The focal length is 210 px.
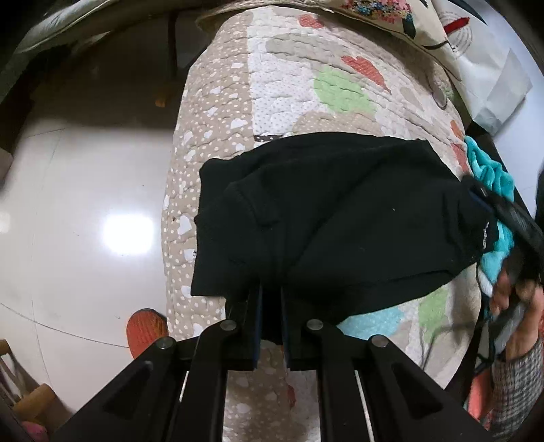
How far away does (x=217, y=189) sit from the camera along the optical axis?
0.463 feet

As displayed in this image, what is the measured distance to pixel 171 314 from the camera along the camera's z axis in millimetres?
161

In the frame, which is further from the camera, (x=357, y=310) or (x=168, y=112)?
(x=168, y=112)

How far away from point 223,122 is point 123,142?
18.41 inches

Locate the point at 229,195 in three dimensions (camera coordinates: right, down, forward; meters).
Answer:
(-0.027, -0.022, 0.131)

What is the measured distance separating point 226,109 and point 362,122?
148mm

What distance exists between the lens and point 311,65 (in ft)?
0.646

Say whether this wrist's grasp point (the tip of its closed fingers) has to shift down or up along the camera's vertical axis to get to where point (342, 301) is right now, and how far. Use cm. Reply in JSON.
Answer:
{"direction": "down", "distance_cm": 2.0}

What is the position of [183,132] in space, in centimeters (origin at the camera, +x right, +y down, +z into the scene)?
(-9.3, -10.3, 19.1)

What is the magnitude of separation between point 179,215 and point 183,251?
0.033 metres

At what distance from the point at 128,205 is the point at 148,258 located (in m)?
0.143

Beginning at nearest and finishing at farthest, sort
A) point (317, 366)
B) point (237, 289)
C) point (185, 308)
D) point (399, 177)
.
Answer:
1. point (317, 366)
2. point (237, 289)
3. point (185, 308)
4. point (399, 177)

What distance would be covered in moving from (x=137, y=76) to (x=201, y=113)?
2.017 feet

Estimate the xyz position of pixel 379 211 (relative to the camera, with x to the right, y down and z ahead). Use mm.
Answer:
(94, -16, 165)

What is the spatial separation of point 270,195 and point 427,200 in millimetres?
191

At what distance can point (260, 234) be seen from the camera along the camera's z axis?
0.133 metres

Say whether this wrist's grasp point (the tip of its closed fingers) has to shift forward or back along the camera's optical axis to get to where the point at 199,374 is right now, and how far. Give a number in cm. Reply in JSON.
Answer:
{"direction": "back", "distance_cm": 8.0}

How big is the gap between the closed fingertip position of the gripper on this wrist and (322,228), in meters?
0.054

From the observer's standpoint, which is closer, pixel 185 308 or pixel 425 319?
pixel 185 308

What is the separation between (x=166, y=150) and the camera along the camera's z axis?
47.3cm

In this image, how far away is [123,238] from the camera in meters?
0.417

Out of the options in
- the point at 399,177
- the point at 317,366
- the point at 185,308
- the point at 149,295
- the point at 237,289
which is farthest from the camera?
the point at 149,295

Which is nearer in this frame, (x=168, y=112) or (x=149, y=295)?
(x=149, y=295)

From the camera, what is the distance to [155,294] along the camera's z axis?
0.423 meters

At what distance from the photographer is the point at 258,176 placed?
13.7 cm

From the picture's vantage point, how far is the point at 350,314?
14.9 centimetres

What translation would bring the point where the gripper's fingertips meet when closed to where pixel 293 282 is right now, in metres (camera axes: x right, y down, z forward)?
(0.015, 0.001, 0.008)
